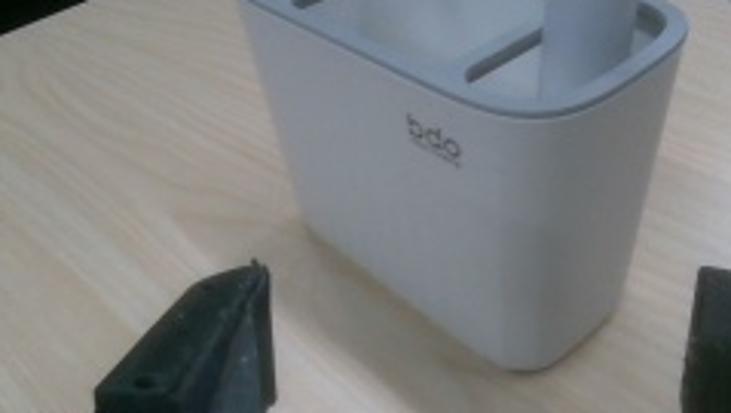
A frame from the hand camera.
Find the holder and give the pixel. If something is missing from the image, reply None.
(460,185)
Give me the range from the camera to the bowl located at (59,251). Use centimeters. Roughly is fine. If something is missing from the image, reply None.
None
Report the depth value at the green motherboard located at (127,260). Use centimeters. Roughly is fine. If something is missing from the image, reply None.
None
